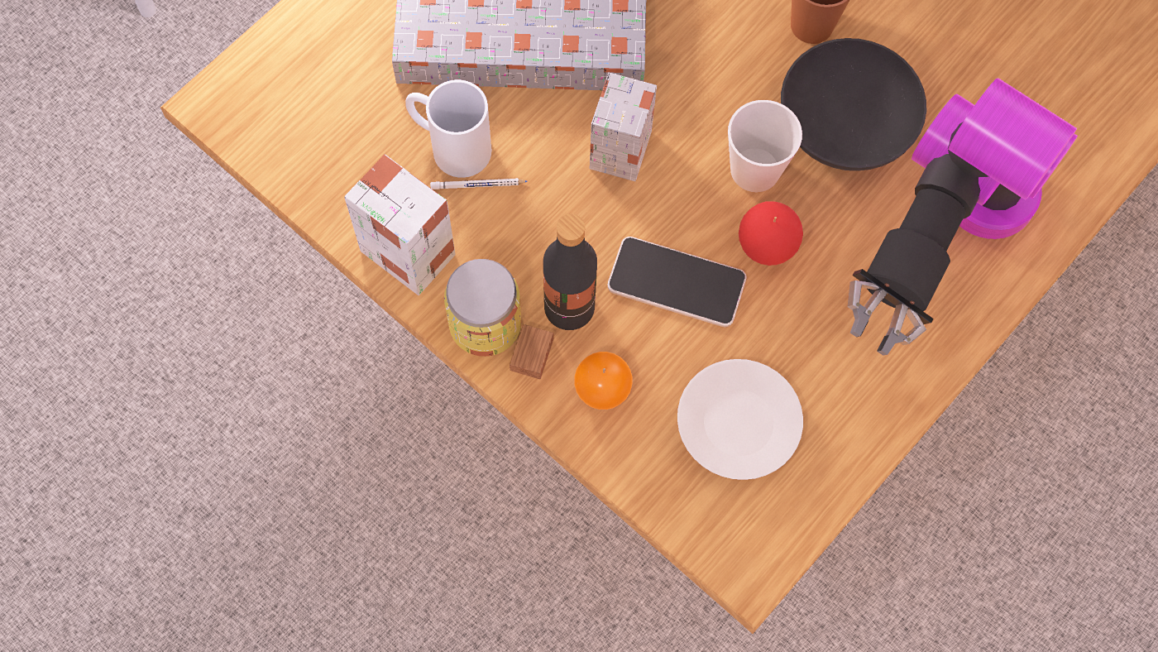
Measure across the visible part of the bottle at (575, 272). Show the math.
Real size ≈ 5.8 cm
Edges: (543, 272), (596, 272)
Size in pixels = 596 - 543 = 53 px
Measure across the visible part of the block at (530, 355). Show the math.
Real size ≈ 5.7 cm
Edges: (524, 374), (539, 328)
Size in pixels = √((539 - 524)² + (374 - 328)²) = 48 px
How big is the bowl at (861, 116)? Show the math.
Real size ≈ 17.1 cm
Edges: (828, 41), (883, 165)
Size in pixels = √((883 - 828)² + (165 - 41)²) = 136 px
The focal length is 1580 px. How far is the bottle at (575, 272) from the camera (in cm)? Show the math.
Depth = focal length × real size / size in pixels = 1580 × 5.8 / 53 = 172.9 cm
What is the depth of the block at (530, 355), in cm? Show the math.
Depth = focal length × real size / size in pixels = 1580 × 5.7 / 48 = 187.6 cm
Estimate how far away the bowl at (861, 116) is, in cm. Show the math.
Depth = focal length × real size / size in pixels = 1580 × 17.1 / 136 = 198.7 cm
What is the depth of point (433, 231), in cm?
177.3
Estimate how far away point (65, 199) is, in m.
2.597
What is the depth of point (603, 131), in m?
1.833
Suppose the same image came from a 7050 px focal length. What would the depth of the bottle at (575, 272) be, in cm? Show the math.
Depth = focal length × real size / size in pixels = 7050 × 5.8 / 53 = 771.5 cm
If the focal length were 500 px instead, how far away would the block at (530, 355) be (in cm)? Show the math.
Depth = focal length × real size / size in pixels = 500 × 5.7 / 48 = 59.4 cm
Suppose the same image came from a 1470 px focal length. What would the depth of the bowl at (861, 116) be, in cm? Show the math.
Depth = focal length × real size / size in pixels = 1470 × 17.1 / 136 = 184.8 cm
